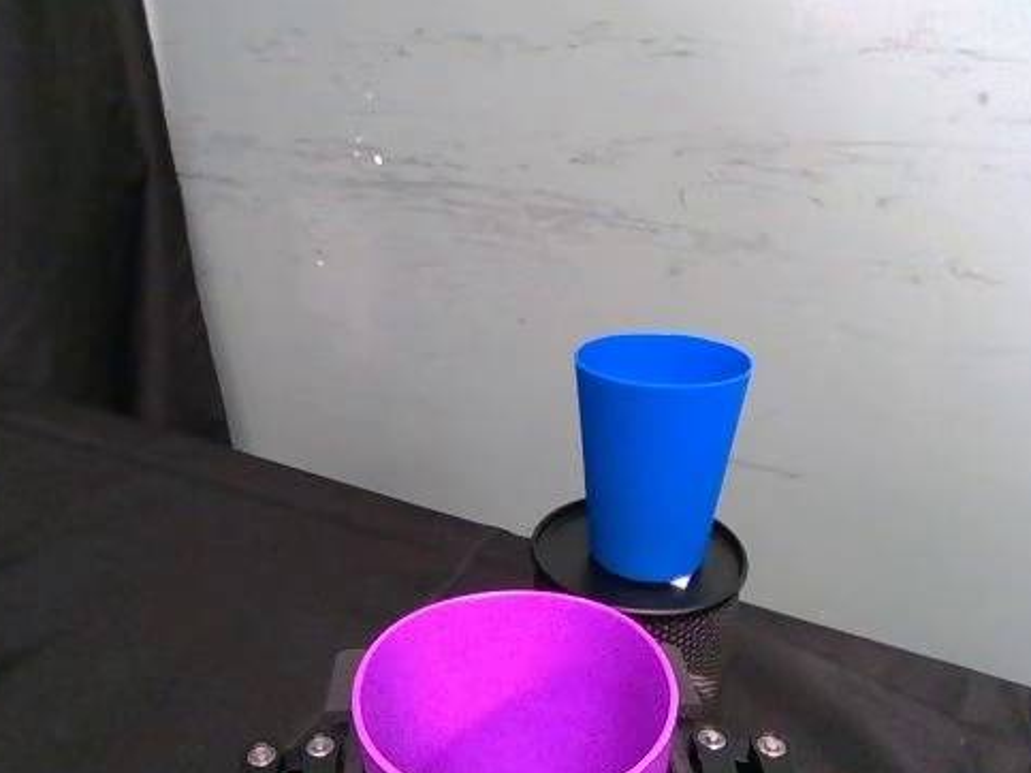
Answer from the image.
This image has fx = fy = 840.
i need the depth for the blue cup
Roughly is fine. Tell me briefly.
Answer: Approximately 11 inches.
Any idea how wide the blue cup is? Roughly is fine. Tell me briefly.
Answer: Around 2 inches across.
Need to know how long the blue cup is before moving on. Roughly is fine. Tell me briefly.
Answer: Around 4 inches, longest side.
